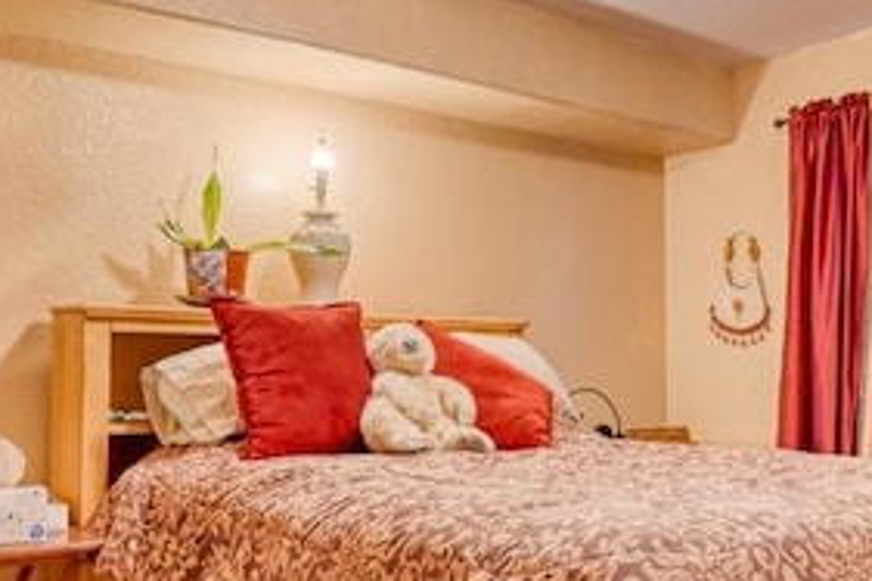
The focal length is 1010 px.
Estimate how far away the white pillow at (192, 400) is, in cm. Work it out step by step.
Edges: (184, 350), (212, 445)
Real size ≈ 26.2 cm
Size in pixels = √((212 - 184)² + (445 - 350)²) = 99 px
Depth = focal length · real size / size in pixels = 1010 · 26.2 / 99 = 267.3 cm
